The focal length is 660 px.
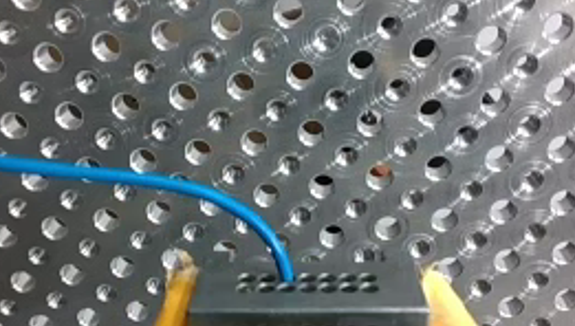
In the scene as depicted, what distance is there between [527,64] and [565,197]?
0.050 metres

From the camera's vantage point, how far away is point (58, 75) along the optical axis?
0.732ft

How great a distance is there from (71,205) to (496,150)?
0.498ft

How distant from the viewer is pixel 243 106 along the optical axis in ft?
0.731

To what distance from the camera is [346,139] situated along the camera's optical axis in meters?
0.225

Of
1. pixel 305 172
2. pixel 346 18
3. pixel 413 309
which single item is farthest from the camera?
pixel 305 172

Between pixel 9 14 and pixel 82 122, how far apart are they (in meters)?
0.040

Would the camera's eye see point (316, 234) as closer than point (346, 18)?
No

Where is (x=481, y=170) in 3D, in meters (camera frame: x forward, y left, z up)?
(0.226, -0.066, -0.003)

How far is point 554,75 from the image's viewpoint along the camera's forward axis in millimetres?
212

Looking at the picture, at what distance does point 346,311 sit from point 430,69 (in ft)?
0.407

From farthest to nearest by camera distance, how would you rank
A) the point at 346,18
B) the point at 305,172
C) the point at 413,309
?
the point at 305,172, the point at 346,18, the point at 413,309

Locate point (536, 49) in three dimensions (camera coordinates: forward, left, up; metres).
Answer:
(0.210, -0.078, 0.035)

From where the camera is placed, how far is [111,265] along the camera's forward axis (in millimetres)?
250

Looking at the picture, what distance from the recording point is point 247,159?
0.754ft

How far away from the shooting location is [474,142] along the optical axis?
0.730 ft

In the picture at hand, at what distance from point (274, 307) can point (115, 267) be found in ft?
0.513

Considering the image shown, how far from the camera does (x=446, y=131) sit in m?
0.222

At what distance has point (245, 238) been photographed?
242mm

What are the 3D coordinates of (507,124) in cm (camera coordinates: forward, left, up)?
(21.9, -7.3, 1.3)

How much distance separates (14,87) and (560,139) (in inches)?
7.19

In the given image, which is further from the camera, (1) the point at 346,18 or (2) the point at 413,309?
(1) the point at 346,18

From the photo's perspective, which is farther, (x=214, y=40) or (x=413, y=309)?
(x=214, y=40)
